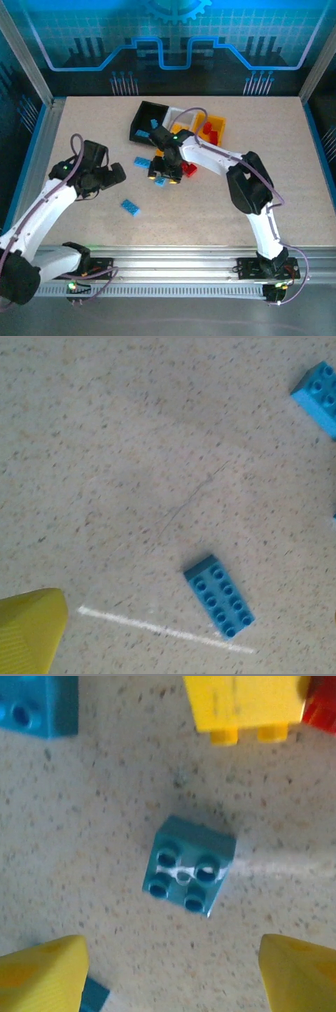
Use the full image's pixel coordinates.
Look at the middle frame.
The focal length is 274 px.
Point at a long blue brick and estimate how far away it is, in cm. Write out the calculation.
Pixel: (219, 598)
Edge pixels: (198, 563), (241, 630)
Size in pixels = sqrt((241 - 198)^2 + (630 - 563)^2) = 80 px
Real size ≈ 6.6 cm
Depth = focal length * real size / size in pixels = 274 * 6.6 / 80 = 22.6 cm
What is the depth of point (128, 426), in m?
0.212
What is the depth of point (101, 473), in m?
0.210
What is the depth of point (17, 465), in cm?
19.7
